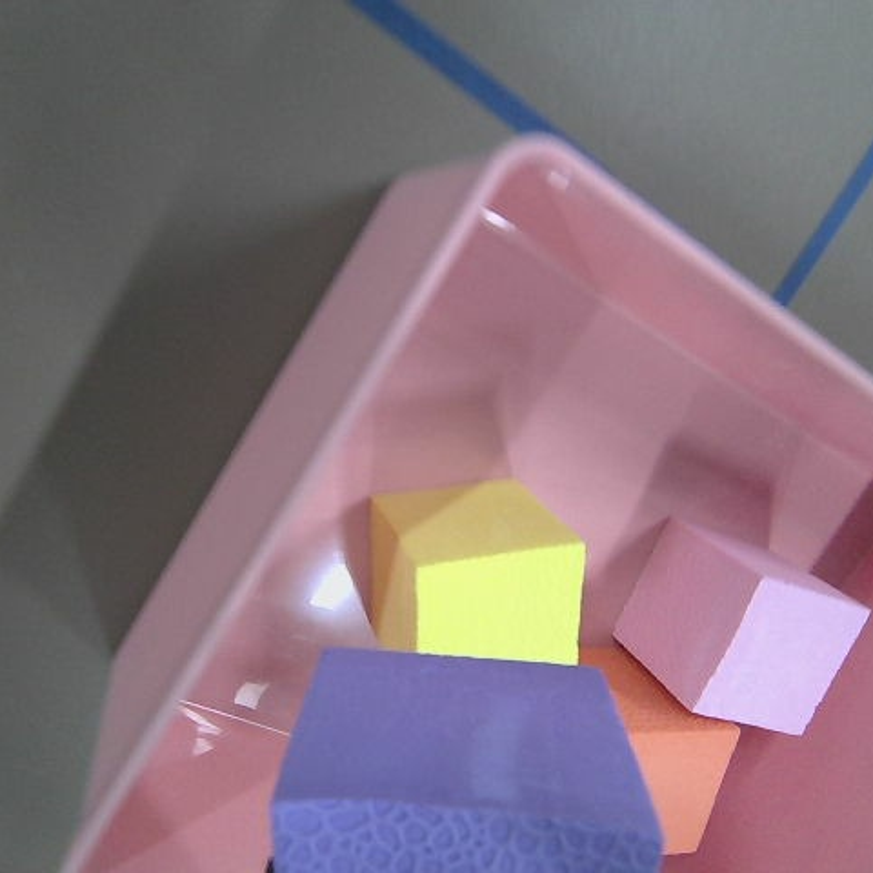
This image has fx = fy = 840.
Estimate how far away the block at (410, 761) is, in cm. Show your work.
Real span ≈ 5.3 cm
Edges: (284, 761), (633, 761)
Span in the image = 633 − 284 = 349 px
Distance from the camera = focal length × real span ÷ span in the image = 840 × 5.3 ÷ 349 = 12.8 cm
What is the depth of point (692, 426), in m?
0.362
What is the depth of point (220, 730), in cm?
34.5
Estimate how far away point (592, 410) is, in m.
0.346
